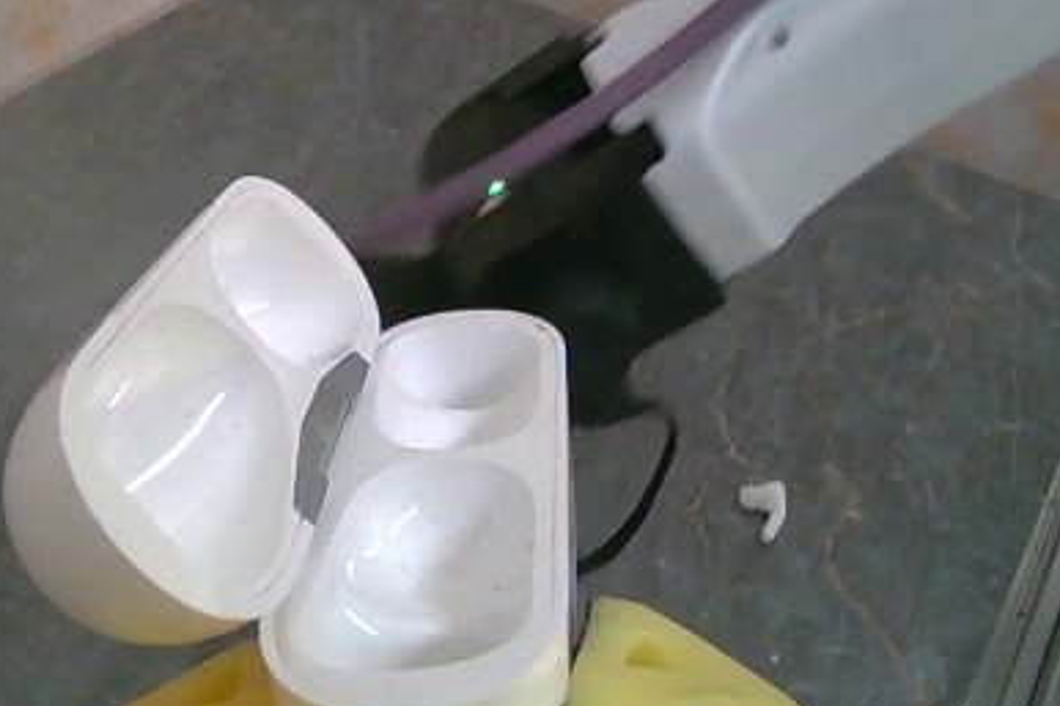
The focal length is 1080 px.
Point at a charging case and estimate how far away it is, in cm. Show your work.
Pixel: (243, 454)
Edges: (124, 297), (558, 705)
Apparent size = sqrt((558 - 124)^2 + (705 - 297)^2) = 596 px
Actual size: about 4.5 cm
Depth = focal length * actual size / apparent size = 1080 * 4.5 / 596 = 8.2 cm
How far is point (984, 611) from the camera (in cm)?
49.9
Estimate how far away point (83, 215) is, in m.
0.691
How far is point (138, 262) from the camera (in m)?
0.661
